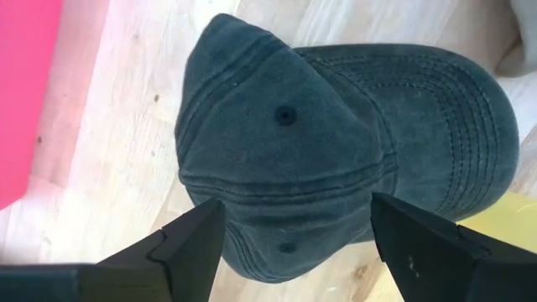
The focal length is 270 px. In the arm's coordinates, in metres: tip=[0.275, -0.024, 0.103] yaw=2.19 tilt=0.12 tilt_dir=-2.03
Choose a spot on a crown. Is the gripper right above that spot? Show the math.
Crown: pixel (336, 134)
Going straight down, the gripper lands at: (294, 188)
Offset right in the image ≈ 0.020 m
Offset up in the image ≈ 0.024 m
Image right, in the arm's axes = (cos(yaw), sin(yaw)) = (cos(2.19), sin(2.19)) = (-0.580, 0.814)
Image up, in the arm's axes = (-sin(yaw), cos(yaw)) = (-0.814, -0.580)
Move = offset right × image right + offset up × image up = 0.020 × (-0.580, 0.814) + 0.024 × (-0.814, -0.580) = (-0.031, 0.002) m
Goal = tip + move = (0.275, -0.024) + (-0.031, 0.002) = (0.244, -0.022) m
Length of the move = √((-0.031)² + 0.002²) = 0.031 m
Lined up (within 0.02 m)? 0.031 ≥ 0.02, so no
